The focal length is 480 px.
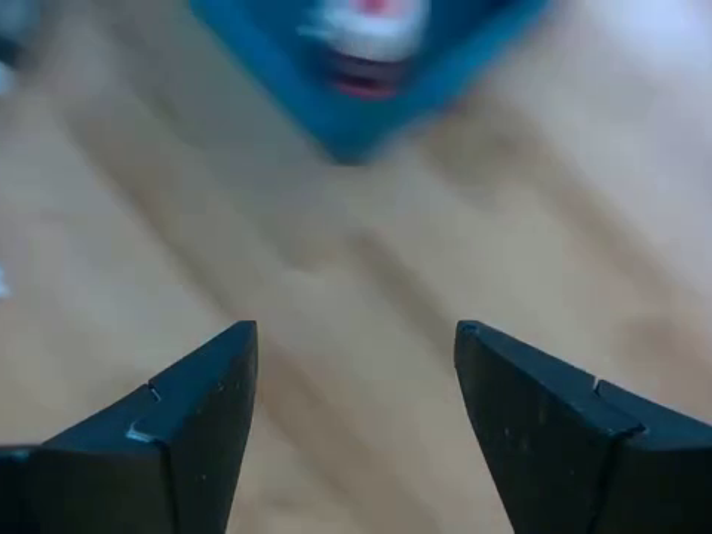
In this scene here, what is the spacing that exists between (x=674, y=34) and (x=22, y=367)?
15.21 inches

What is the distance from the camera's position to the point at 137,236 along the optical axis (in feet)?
0.781

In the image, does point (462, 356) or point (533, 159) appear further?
point (533, 159)

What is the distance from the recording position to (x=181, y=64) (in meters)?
0.256

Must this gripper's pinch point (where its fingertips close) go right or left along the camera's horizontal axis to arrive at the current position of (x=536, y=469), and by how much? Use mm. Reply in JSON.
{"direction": "right", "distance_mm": 25}

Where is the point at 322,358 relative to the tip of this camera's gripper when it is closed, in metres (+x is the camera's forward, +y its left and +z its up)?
(0.126, 0.020, -0.026)

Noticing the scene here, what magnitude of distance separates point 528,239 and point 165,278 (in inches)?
7.28

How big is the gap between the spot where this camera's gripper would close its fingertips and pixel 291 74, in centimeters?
13.7

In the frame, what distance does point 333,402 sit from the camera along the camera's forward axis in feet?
0.761

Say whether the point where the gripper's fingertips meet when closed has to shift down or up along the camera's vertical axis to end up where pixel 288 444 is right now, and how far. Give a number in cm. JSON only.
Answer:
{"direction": "down", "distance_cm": 6.5}

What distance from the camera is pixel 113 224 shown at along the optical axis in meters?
0.238

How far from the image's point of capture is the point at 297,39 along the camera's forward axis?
0.862 ft

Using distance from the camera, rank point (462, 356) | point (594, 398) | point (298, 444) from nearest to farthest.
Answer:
1. point (594, 398)
2. point (462, 356)
3. point (298, 444)

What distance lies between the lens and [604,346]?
0.247 meters

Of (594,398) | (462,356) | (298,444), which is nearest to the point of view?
(594,398)

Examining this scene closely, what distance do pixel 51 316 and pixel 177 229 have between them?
0.075m

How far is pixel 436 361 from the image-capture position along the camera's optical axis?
240mm

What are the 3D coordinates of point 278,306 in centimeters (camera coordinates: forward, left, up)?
(23.8, 3.9, -1.9)

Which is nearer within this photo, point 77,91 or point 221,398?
point 221,398

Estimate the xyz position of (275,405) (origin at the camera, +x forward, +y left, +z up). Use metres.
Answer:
(0.230, 0.039, -0.066)

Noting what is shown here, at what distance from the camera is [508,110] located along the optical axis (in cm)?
26.5

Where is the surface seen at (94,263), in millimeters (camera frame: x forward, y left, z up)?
(234, 132, 2)

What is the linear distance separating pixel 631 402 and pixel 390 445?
17.5 cm

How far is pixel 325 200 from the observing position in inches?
9.81

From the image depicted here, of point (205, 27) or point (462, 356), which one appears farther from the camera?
point (205, 27)

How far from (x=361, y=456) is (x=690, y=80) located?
0.267m

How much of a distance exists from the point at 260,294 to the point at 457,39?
17.5 centimetres
